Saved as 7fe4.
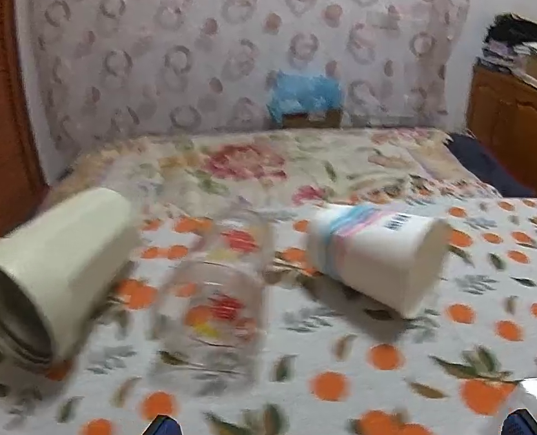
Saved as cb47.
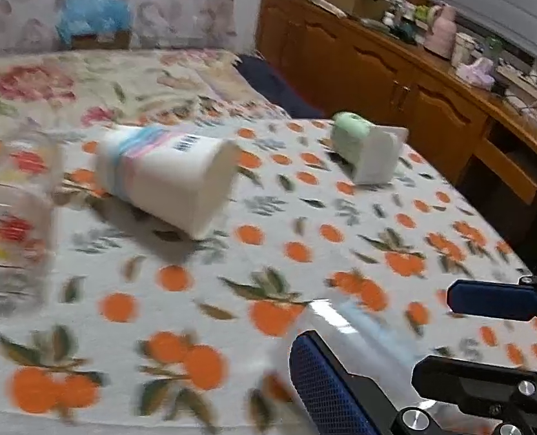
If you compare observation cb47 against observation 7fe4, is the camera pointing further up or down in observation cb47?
Down
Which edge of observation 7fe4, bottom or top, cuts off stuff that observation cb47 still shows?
Bottom
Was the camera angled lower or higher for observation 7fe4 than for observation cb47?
Higher
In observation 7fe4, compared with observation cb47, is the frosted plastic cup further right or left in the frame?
Right
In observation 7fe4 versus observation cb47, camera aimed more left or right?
Left
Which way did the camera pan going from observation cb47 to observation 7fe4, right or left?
Left
